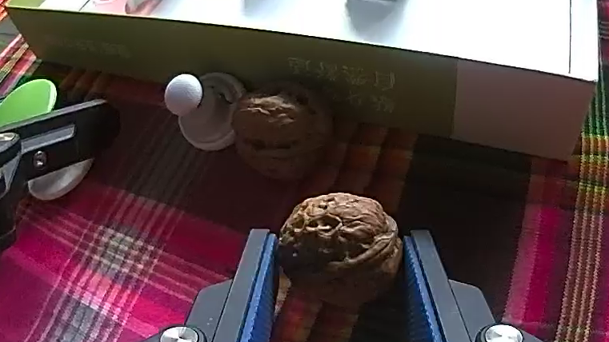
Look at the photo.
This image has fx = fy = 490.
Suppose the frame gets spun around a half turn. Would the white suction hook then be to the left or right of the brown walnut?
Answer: Right.
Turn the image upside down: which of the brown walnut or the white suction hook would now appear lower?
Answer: The white suction hook.
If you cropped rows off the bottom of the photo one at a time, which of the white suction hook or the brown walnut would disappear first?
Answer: The brown walnut.
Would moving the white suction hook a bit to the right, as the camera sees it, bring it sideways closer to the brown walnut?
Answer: Yes.
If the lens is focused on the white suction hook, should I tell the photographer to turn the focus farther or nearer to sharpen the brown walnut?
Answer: Nearer.
